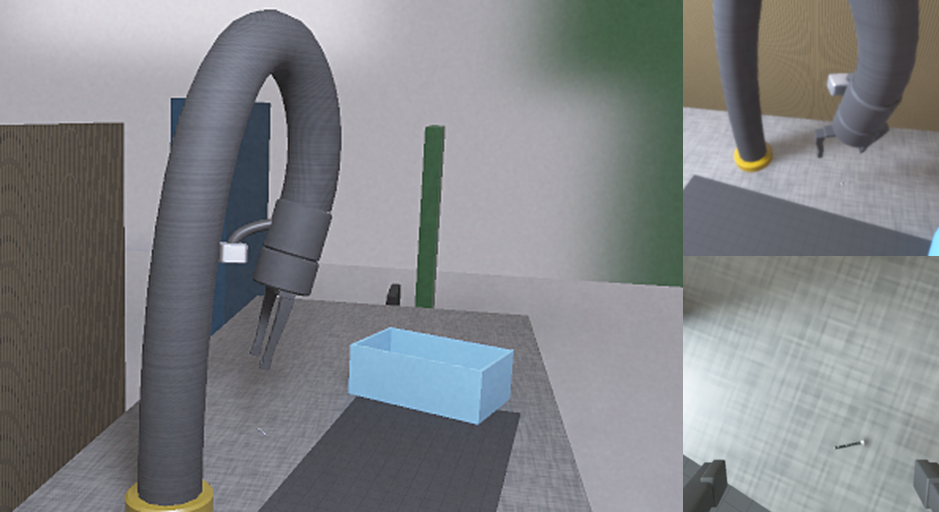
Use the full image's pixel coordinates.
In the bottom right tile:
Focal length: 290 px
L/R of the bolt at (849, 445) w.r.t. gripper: Right
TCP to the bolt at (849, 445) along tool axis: 0.089 meters
